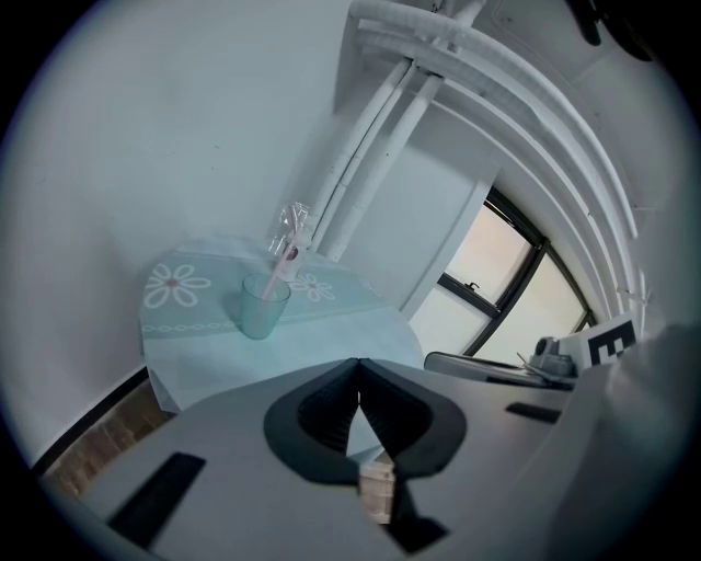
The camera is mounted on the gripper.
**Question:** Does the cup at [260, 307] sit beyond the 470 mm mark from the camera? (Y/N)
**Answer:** N

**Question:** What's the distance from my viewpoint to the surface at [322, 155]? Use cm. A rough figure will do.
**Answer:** 88 cm.

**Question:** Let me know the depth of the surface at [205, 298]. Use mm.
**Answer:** Approximately 257 mm.

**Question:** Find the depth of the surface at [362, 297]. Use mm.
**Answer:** Maybe 629 mm.

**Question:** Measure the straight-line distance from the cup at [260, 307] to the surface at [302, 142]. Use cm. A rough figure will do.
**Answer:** I get 101 cm.

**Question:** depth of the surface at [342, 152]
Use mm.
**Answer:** 700 mm or so.

